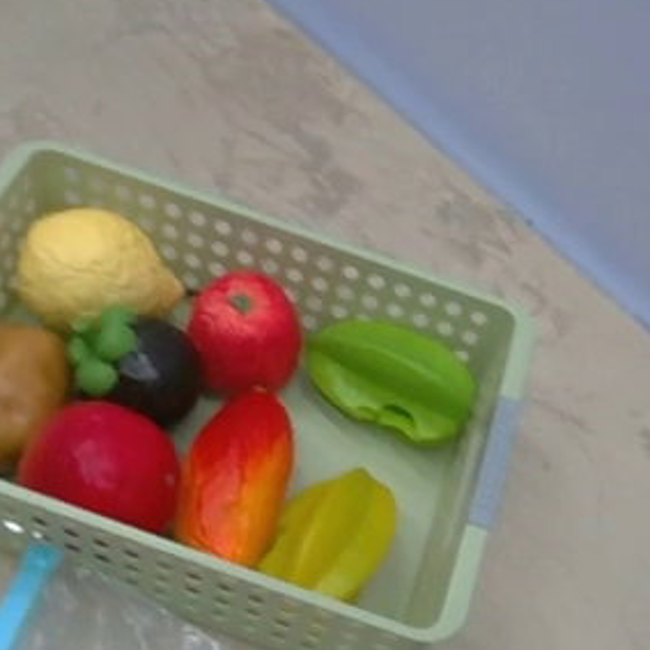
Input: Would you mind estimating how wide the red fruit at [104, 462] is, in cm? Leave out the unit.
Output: 6.9
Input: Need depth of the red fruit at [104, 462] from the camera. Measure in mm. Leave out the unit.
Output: 454
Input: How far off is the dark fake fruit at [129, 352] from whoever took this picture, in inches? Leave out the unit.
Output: 19.5
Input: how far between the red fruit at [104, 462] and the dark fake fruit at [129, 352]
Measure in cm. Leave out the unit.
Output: 6.9
